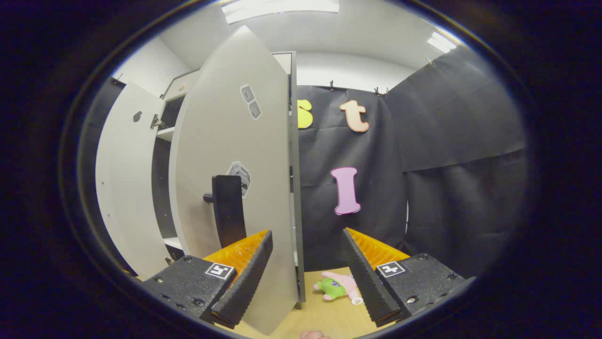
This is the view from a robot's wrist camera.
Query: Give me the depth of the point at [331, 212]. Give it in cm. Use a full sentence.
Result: From where the picture was taken, the point at [331, 212] is about 78.9 centimeters away.
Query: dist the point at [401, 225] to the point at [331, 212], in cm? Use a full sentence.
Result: The vector from the point at [401, 225] to the point at [331, 212] has a length of 53.1 centimeters.
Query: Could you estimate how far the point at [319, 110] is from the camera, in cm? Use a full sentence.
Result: Seen from the camera, the point at [319, 110] lies at a depth of 90.3 centimeters.
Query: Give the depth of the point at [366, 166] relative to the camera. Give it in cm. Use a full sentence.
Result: The distance from the camera to the point at [366, 166] is 83.9 centimeters.
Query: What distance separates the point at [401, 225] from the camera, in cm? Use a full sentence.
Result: Relative to the camera, the point at [401, 225] sits at a depth of 79.5 centimeters.
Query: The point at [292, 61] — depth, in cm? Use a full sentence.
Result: As far as I can tell, the point at [292, 61] is 36.0 centimeters from the camera.
